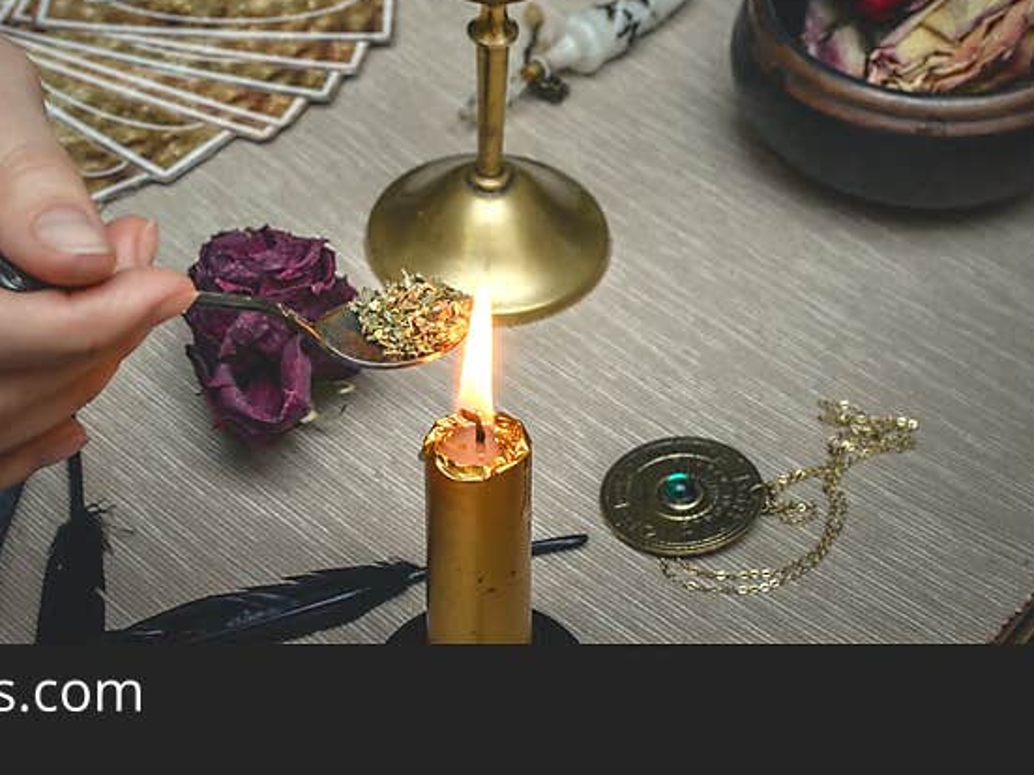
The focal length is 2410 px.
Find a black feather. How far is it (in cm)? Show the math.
Position in the image: (293, 605)
Edges: (109, 635), (585, 541)
Span in pixels = sqrt((585 - 109)^2 + (635 - 541)^2) = 485 px
Actual span: about 11.2 cm
Distance = focal length * actual span / span in pixels = 2410 * 11.2 / 485 = 55.7 cm
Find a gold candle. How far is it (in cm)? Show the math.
Position in the image: (478, 510)
Edges: (478, 289), (482, 641)
Span in pixels = sqrt((482 - 478)^2 + (641 - 289)^2) = 352 px
Actual span: about 7.0 cm
Distance = focal length * actual span / span in pixels = 2410 * 7.0 / 352 = 47.9 cm
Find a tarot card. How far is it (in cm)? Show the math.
Position in the image: (227, 8)
Edges: (2, 23), (392, 4)
Span in pixels = sqrt((392 - 2)^2 + (23 - 4)^2) = 390 px
Actual span: about 11.7 cm
Distance = focal length * actual span / span in pixels = 2410 * 11.7 / 390 = 72.3 cm
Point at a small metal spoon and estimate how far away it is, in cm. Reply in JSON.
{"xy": [317, 332], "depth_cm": 58.0}
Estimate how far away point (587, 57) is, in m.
0.692
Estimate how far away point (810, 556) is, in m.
0.562
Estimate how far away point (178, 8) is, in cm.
72.5
